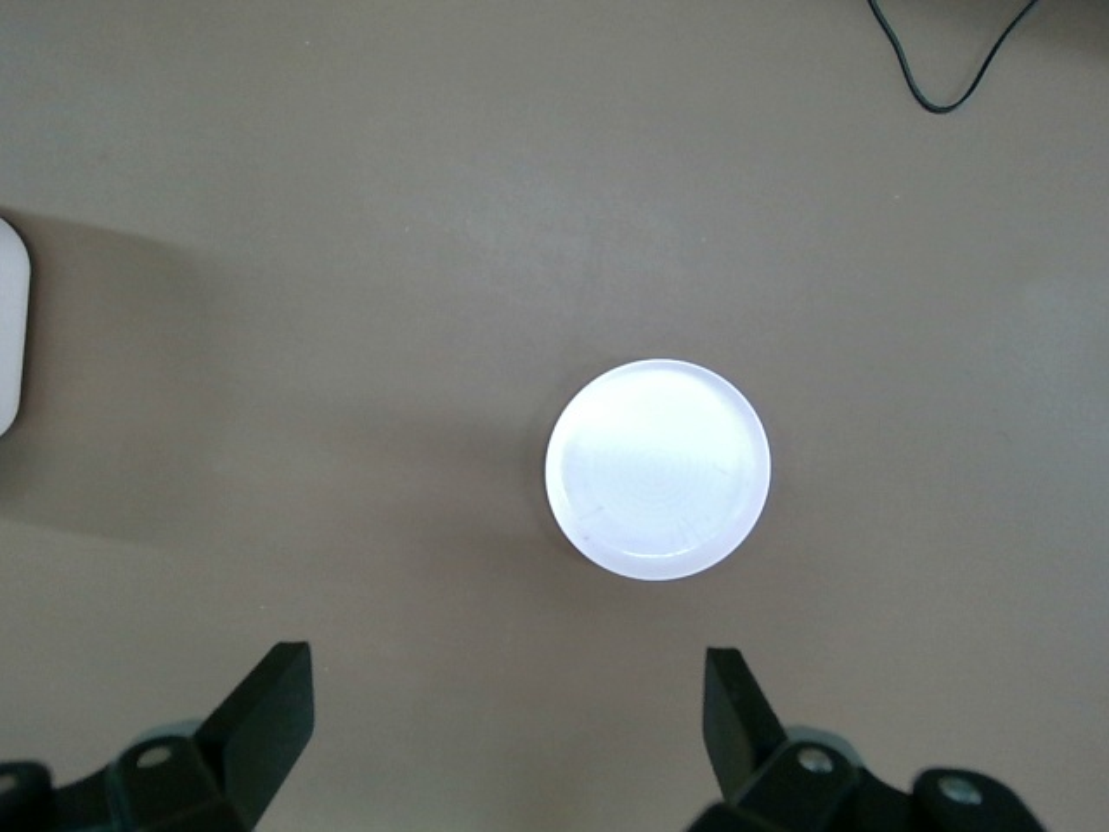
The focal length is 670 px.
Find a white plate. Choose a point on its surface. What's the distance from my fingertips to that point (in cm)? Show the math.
Where the fingertips would meet: at (514, 662), depth ≈ 16.4 cm
White plate: at (661, 449), depth ≈ 55.9 cm
Forward = object depth - fingertip depth = 55.9 - 16.4 = 39.5 cm
Right of the fingertips ≈ 9.6 cm
Down from the fingertips ≈ -3.4 cm
Straight-line distance = √(forward² + right² + down²) = √(39.5² + 9.6² + (-3.4)²) = 40.8 cm
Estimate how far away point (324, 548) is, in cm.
57.5
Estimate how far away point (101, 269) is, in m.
0.55
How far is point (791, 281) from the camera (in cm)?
54.7
